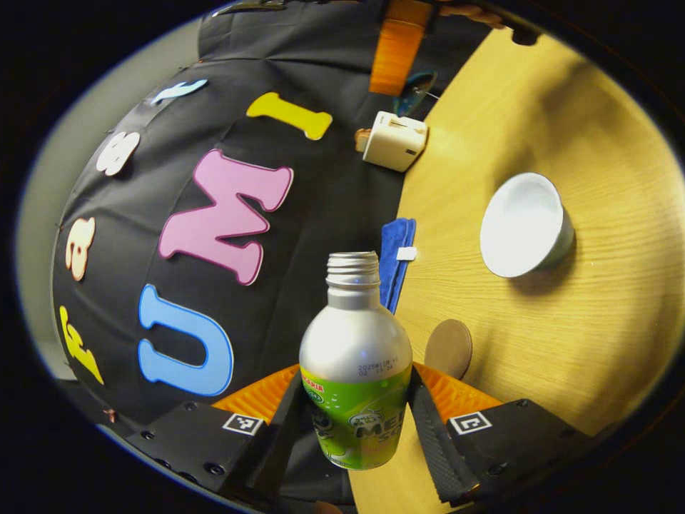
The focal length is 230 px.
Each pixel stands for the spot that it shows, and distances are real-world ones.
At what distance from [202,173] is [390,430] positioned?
749 millimetres

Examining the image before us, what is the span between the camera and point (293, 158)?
66.3cm

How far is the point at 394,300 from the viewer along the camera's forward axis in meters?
0.484

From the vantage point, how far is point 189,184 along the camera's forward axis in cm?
53.9

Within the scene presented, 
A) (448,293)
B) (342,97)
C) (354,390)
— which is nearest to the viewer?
(354,390)

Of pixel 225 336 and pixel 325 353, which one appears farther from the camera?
pixel 225 336

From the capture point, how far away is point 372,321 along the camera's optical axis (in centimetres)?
10.1

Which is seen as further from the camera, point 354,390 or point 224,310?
point 224,310

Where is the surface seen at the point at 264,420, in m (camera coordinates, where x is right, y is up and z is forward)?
(-0.033, -0.072, 0.065)

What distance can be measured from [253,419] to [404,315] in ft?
1.293

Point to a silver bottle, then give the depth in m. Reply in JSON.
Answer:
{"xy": [355, 356], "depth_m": 0.090}

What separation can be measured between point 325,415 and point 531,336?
16.8 cm

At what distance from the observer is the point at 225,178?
1.862 feet

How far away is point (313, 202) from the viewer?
2.083 ft

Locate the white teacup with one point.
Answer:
[524,225]

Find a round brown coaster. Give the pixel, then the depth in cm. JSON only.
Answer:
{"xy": [449, 349], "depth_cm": 23.8}

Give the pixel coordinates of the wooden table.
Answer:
(586, 320)

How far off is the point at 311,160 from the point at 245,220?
1.011ft

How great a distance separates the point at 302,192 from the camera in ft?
2.077

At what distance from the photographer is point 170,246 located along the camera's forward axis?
1.595 feet

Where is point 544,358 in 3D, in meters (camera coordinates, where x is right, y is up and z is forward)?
(0.149, -0.086, 0.104)
